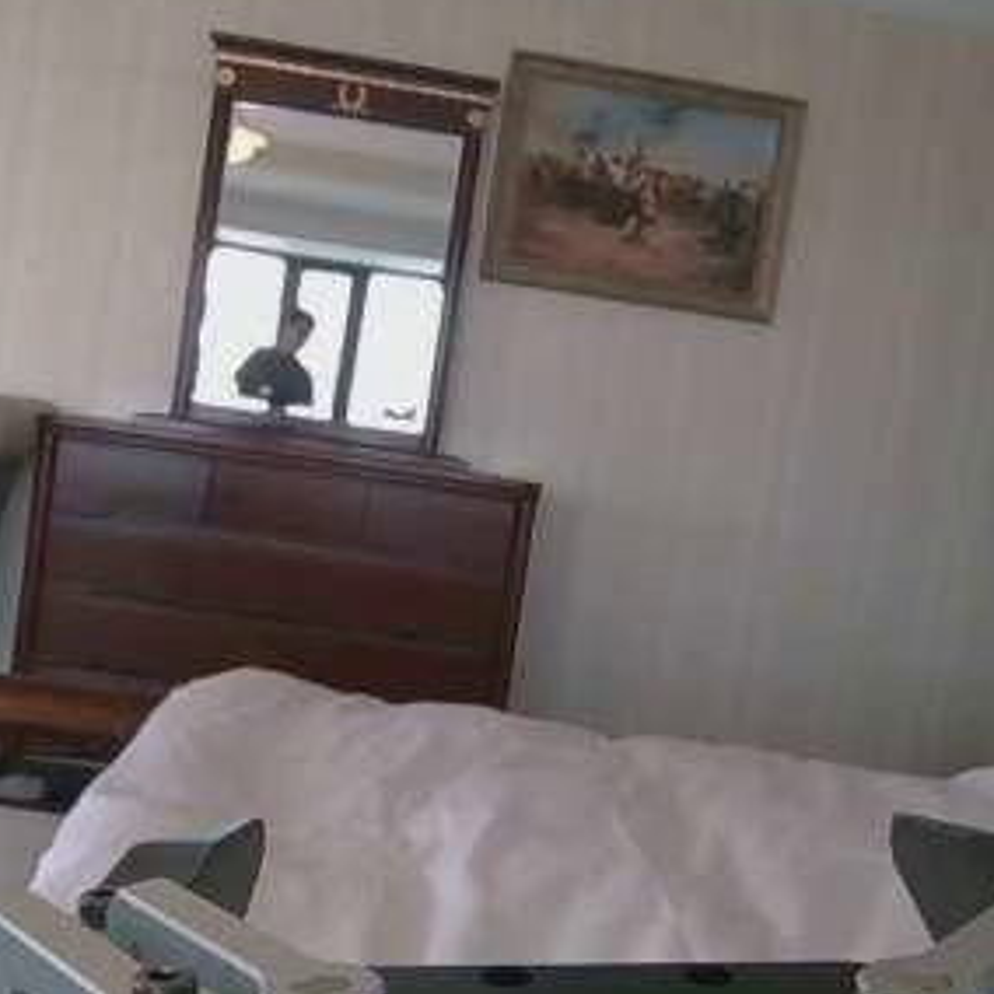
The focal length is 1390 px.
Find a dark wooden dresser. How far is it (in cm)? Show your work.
Position in the image: (194, 547)
Opposite edges: (30, 542), (521, 598)
Size in pixels = √((521 - 30)² + (598 - 542)²) = 494 px
Physical size ≈ 113.9 cm
Depth = focal length × physical size / size in pixels = 1390 × 113.9 / 494 = 320.5 cm
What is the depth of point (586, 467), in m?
3.781
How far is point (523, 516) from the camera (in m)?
3.280
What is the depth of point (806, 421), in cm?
383.2
